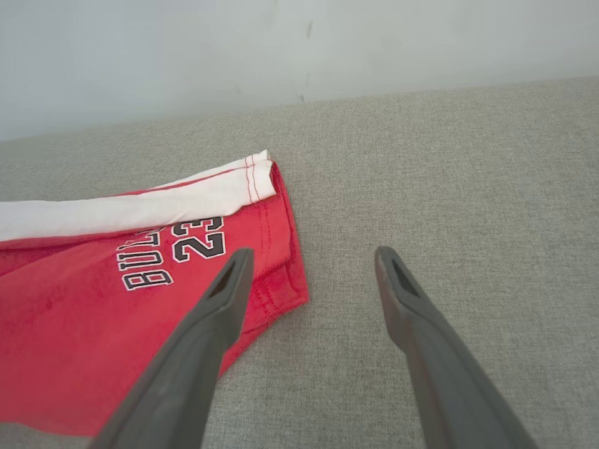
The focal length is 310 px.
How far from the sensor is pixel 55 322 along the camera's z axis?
17.3 centimetres

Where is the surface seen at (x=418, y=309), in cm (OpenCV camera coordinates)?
(3.1, 2.2, 7.7)

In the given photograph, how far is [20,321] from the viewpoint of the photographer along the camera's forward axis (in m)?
0.172

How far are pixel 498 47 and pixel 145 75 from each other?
1.505 feet

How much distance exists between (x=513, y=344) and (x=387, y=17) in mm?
346

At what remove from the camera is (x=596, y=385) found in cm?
12.3

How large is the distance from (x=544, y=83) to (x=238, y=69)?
34.6 centimetres

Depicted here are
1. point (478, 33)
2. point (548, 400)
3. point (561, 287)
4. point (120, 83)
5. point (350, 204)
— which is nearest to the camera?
point (548, 400)

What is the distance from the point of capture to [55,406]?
0.492 ft

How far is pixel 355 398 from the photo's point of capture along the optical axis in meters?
0.142

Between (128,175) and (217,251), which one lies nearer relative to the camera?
(217,251)

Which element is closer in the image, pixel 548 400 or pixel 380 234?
pixel 548 400

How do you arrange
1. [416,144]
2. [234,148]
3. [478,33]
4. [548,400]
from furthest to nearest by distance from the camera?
[478,33], [234,148], [416,144], [548,400]

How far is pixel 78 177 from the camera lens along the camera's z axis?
28.2 centimetres

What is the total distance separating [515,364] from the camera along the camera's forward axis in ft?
0.440

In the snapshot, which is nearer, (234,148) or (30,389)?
(30,389)

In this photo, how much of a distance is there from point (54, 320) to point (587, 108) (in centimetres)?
38.5

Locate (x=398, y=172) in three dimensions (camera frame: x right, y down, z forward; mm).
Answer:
(69, -36, 208)

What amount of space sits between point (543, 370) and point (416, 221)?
0.096 metres

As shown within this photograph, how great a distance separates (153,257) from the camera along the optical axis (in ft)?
0.617

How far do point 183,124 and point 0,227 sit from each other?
0.169m

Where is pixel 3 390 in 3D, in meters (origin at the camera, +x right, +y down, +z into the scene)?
(-0.148, 0.083, 0.156)

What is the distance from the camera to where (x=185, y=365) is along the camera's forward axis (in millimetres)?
67
